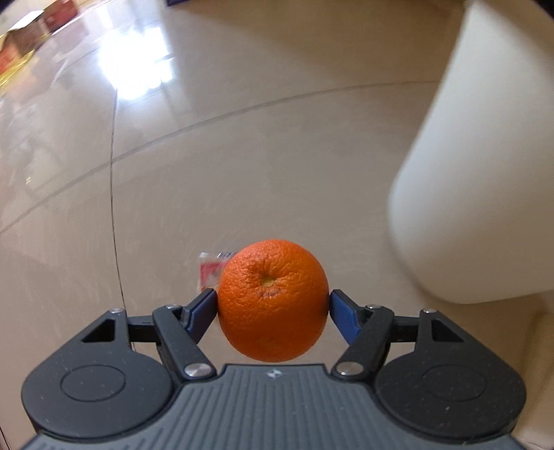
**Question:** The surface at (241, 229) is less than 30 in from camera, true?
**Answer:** yes

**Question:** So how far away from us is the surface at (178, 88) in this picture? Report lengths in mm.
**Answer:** 429 mm

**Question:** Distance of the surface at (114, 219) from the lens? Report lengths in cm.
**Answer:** 32.6 cm

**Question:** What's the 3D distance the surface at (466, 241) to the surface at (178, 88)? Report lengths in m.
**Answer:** 0.529 m

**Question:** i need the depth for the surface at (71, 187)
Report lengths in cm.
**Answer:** 35.1 cm

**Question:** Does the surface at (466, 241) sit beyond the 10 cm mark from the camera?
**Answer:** yes

